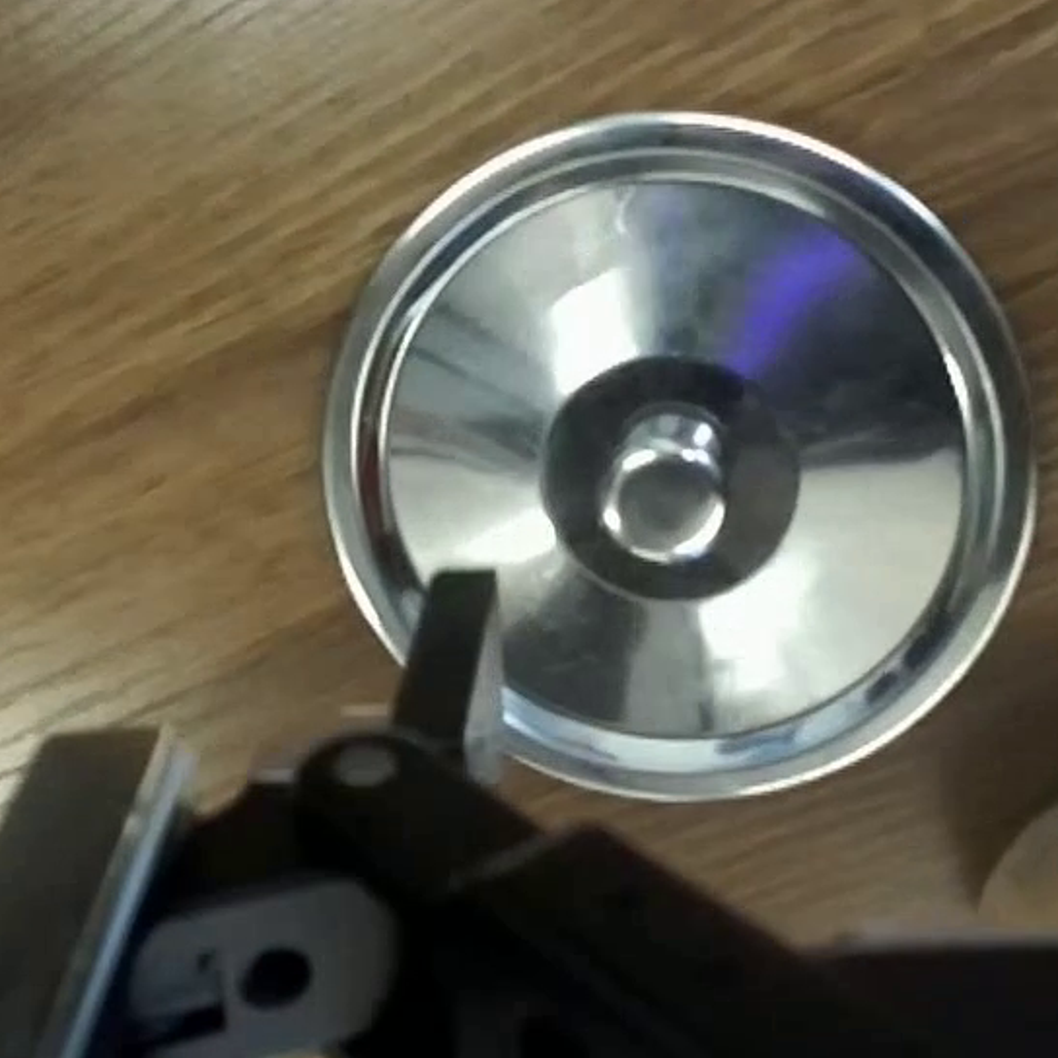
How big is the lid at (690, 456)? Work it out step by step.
Physical size ≈ 9.9 cm
Edge pixels: (325, 456), (1029, 456)
Apparent size = 1029 - 325 = 704 px
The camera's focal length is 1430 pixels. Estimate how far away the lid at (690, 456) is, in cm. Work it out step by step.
Distance from the camera = focal length × physical size / apparent size = 1430 × 9.9 / 704 = 20.1 cm
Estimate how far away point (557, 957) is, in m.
0.084
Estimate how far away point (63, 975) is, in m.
0.088
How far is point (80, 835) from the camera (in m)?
0.101
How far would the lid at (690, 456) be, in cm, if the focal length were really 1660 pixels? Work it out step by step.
Distance from the camera = focal length × physical size / apparent size = 1660 × 9.9 / 704 = 23.3 cm
